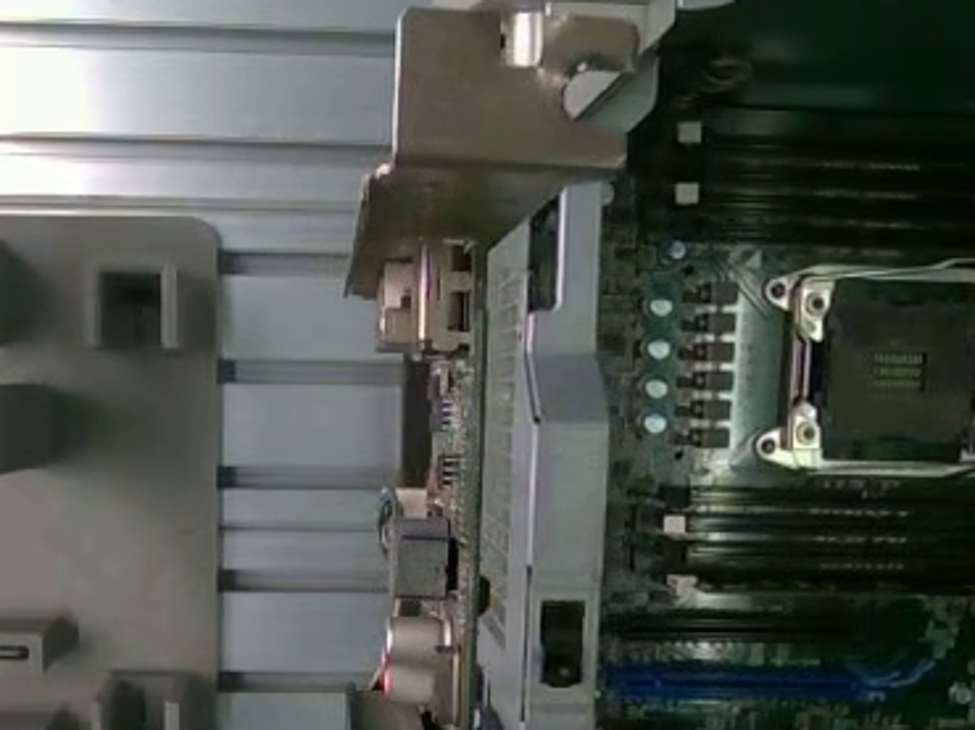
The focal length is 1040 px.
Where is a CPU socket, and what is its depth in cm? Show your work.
Location: (899, 354)
Edge pixels: (890, 473), (893, 273)
Size in pixels = √((893 - 890)² + (473 - 273)²) = 200 px
True size ≈ 7.2 cm
Depth = focal length × true size / size in pixels = 1040 × 7.2 / 200 = 37.4 cm
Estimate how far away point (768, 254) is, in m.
0.371
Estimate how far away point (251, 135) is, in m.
0.380
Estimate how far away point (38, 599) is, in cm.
39.3
